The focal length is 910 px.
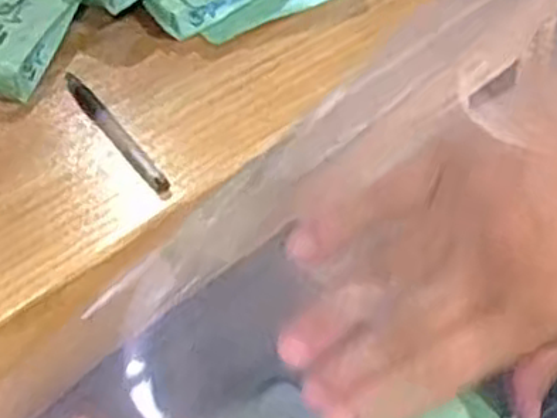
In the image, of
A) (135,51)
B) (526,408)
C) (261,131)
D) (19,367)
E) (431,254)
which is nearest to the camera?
(431,254)

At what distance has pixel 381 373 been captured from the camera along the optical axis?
32.8 cm

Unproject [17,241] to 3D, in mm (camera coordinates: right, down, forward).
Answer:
(-154, 19, 546)

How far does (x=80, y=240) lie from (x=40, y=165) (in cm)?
7.1

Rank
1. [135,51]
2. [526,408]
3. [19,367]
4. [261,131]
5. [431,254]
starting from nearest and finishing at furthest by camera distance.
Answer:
[431,254], [526,408], [19,367], [261,131], [135,51]

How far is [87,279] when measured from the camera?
0.536 metres

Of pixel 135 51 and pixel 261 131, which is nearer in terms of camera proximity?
pixel 261 131

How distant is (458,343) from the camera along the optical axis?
1.033 feet

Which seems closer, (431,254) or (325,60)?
(431,254)

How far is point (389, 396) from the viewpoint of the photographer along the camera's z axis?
325 millimetres

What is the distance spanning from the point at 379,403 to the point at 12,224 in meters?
0.306

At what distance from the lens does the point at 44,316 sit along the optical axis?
0.526m

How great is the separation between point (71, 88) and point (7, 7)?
8.3 cm

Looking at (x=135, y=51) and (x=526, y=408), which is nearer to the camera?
(x=526, y=408)

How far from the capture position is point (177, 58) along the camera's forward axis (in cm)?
64.8

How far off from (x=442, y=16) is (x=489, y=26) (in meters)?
0.037

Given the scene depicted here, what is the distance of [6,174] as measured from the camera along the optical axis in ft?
1.908

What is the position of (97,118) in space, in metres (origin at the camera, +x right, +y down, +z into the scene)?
(-0.120, -0.060, 0.604)

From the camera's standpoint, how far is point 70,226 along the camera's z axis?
550 millimetres

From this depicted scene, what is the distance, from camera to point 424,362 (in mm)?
320

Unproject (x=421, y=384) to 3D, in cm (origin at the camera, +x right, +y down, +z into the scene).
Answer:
(5.0, 6.1, 32.0)

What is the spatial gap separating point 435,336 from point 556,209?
6.0 centimetres

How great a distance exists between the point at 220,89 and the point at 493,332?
14.02 inches
